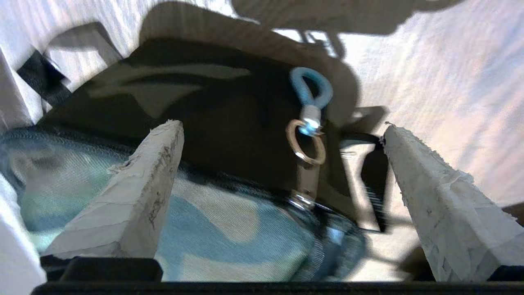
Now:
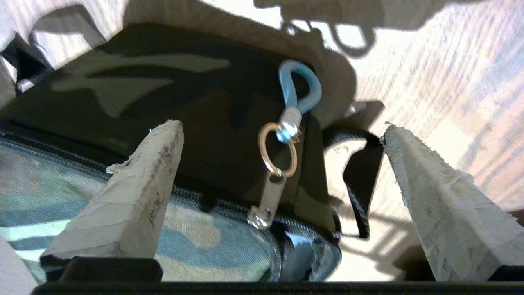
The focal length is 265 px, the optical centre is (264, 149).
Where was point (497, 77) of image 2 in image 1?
[490, 81]
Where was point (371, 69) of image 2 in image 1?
[374, 77]
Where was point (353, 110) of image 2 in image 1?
[360, 116]
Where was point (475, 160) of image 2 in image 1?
[474, 159]
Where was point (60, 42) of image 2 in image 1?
[75, 59]
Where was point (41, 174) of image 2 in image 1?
[92, 172]
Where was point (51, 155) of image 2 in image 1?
[103, 154]
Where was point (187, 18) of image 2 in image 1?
[204, 32]
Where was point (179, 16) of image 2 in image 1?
[196, 31]
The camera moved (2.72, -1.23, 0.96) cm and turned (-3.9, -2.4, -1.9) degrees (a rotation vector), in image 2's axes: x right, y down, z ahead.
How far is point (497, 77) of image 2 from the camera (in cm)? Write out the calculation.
In image 1: (490, 81)
Lens distortion: small
Corrected for the turn = (490, 81) rotated by (3.9, 2.4, 1.9) degrees = (517, 67)
Disparity in x = 517 − 497 = 20 px
Pixels from centre = 517 − 264 = 253 px
Depth = (focal length × move right − pixels from centre × move ahead) / disparity = (265 × 2.72 − 253 × 0.96) / 20 = (720.8 − 242.88) / 20 = 477.92 / 20 = 23.9 cm
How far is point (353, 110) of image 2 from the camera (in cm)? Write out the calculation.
In image 1: (360, 116)
Lens distortion: small
Corrected for the turn = (360, 116) rotated by (3.9, 2.4, 1.9) degrees = (375, 100)
Disparity in x = 375 − 353 = 22 px
Pixels from centre = 375 − 264 = 111 px
Depth = (focal length × move right − pixels from centre × move ahead) / disparity = (265 × 2.72 − 111 × 0.96) / 22 = (720.8 − 106.56) / 22 = 614.24 / 22 = 27.9 cm
